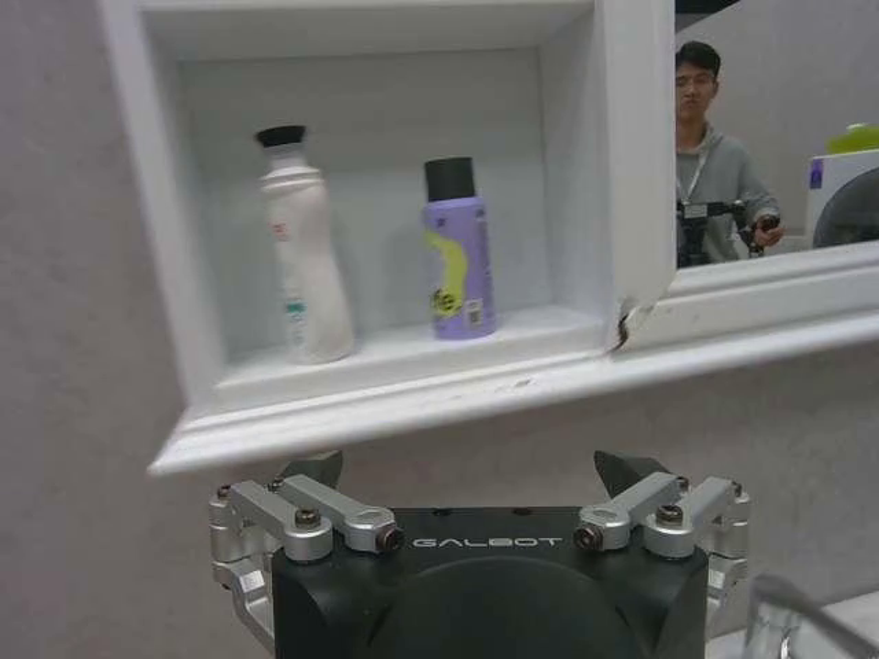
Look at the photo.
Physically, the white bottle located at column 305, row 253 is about 15.6 cm in length.
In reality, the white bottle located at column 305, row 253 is 3.7 cm wide.
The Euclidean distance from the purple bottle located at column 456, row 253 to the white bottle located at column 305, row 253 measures 10.3 cm.
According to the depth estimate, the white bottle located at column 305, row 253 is 35.8 cm from the camera.
